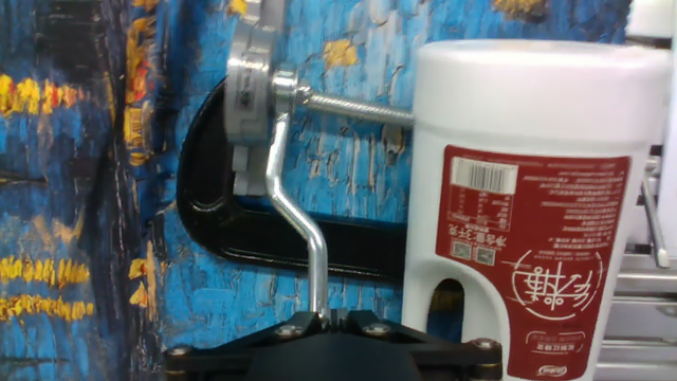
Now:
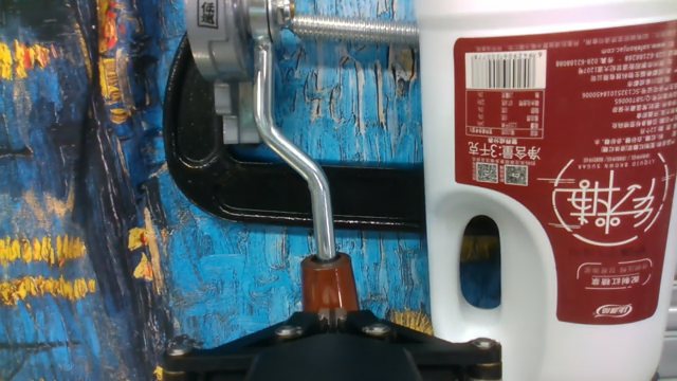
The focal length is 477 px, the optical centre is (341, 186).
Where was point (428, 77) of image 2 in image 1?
[421, 169]
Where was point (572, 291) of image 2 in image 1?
[521, 353]
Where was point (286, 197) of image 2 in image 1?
[281, 243]
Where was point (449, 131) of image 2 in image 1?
[433, 213]
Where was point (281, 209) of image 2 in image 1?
[275, 253]
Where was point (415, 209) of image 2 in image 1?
[392, 263]
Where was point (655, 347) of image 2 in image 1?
out of view
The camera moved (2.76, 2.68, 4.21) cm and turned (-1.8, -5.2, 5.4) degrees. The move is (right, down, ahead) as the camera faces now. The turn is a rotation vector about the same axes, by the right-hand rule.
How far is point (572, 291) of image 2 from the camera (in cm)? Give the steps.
Match in image 1: (521, 353)
Lens distortion: small
With the camera's turn undone = (521, 353) rotated by (1.8, 5.2, -5.4) degrees = (585, 323)
Shift in y = 323 − 291 = 32 px
Pixels from centre = 323 − 186 = 137 px
Depth = (focal length × move down − pixels from centre × move ahead) / shift = (477 × 2.68 − 137 × 4.21) / 32 = (1278.36 − 576.77) / 32 = 701.59 / 32 = 21.9 cm
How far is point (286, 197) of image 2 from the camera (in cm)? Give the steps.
Match in image 1: (281, 243)
Lens distortion: small
With the camera's turn undone = (281, 243) rotated by (1.8, 5.2, -5.4) degrees = (330, 231)
Shift in x = 330 − 286 = 44 px
Pixels from centre = 330 − 341 = -11 px
Depth = (focal length × move right − pixels from centre × move ahead) / shift = (477 × 2.76 − (-11) × 4.21) / 44 = (1316.52 − (-46.31)) / 44 = 1362.83 / 44 = 31.0 cm
